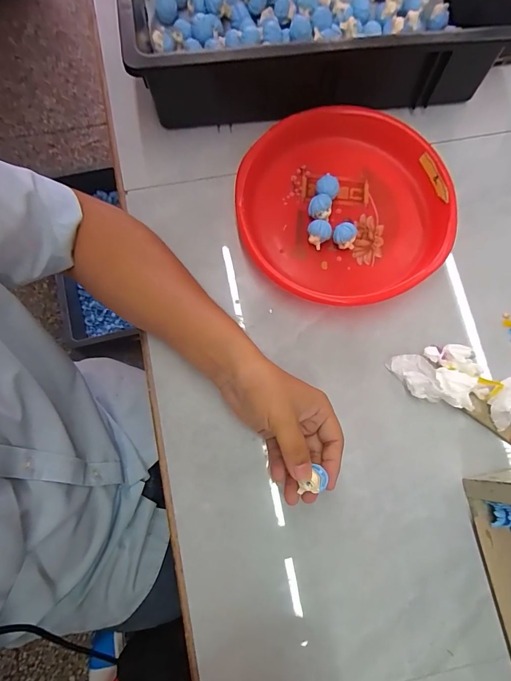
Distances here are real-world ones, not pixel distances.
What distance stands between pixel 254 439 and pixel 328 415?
98 mm

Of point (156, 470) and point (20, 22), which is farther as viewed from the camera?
point (20, 22)

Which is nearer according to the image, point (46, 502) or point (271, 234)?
point (46, 502)

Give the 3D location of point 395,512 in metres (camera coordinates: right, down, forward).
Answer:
(0.151, 0.188, 0.358)

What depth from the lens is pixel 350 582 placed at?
33.2 cm

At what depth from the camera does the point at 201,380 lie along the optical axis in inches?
16.27

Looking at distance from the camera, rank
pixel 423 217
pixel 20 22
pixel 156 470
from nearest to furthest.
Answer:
pixel 423 217
pixel 156 470
pixel 20 22

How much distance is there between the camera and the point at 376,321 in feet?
1.418

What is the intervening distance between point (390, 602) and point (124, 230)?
46.6 cm

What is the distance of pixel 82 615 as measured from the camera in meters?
0.436

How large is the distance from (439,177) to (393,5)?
257 mm

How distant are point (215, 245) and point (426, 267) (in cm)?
24.5

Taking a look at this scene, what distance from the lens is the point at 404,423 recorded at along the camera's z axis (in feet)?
1.286

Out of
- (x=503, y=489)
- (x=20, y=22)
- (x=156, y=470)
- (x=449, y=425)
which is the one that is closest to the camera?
(x=503, y=489)

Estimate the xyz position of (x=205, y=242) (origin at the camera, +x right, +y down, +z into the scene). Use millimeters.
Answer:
(-58, -109, 461)

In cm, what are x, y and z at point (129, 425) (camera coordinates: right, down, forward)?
(-18.1, 12.9, 51.5)

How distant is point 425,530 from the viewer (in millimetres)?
350

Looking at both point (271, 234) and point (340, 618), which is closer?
point (340, 618)

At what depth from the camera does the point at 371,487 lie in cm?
36.9

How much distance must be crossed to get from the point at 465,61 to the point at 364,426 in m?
0.436

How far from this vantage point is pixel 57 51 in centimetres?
155.0

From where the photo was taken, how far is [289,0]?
0.532 meters

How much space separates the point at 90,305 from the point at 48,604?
3.113 feet
